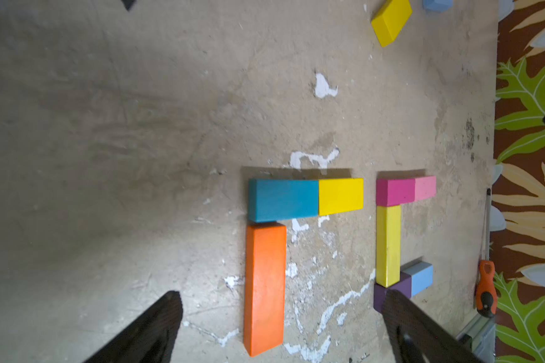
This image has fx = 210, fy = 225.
How far should you strafe to line up with the teal block near x=280, y=199? Tell me briefly.
Answer:
Approximately 0.4 centimeters to the left.
How big is the sideways gap from the hand to the thin yellow block near x=388, y=214, and which way? Tell me briefly.
Answer:
About 12.0 centimeters to the right.
What is the fingertip distance to the pink block near x=395, y=191? Tell me briefly.
Answer:
My estimate: 20.3 centimeters.
How far to the side of the end effector does the orange block near x=266, y=236 lie? Tell me briefly.
Answer:
Maybe 1.5 centimeters to the left.
Find the distance between the teal block near x=280, y=199 and the camera. Tell me briefly.
Answer:
I'd say 16.2 centimeters.
